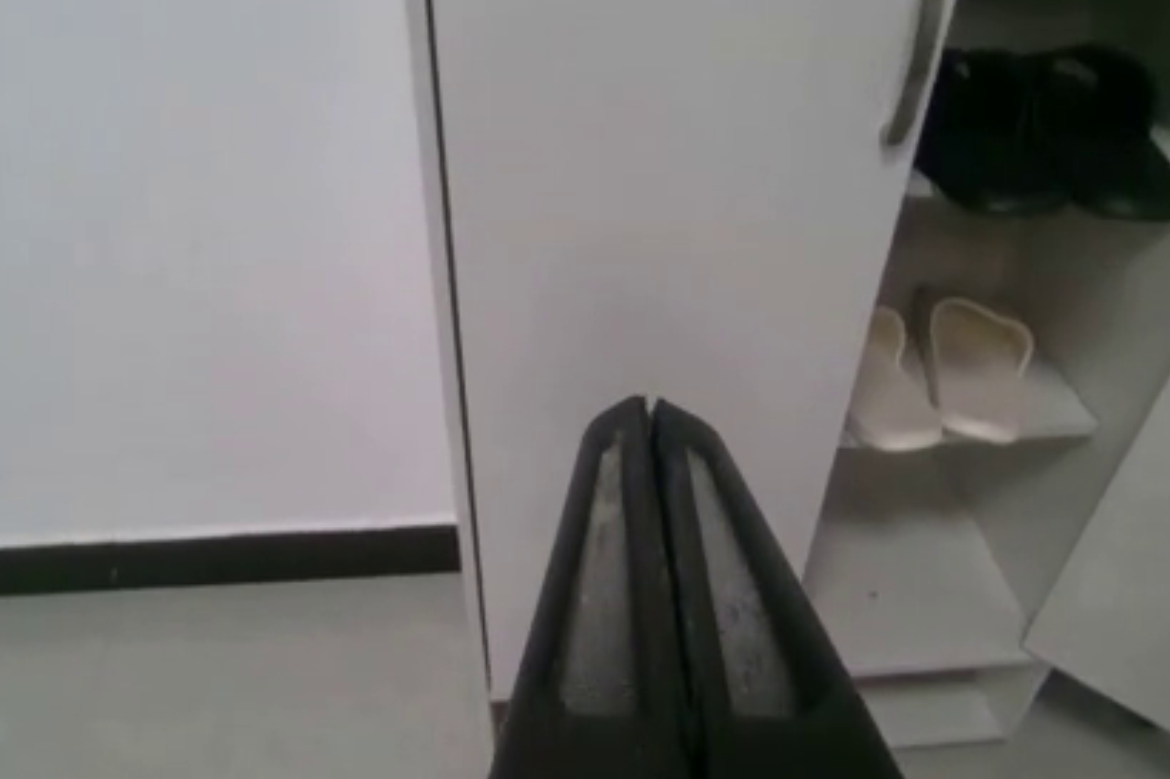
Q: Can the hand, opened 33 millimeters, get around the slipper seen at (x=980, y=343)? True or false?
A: false
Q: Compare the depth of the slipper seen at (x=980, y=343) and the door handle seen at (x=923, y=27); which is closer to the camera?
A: the door handle
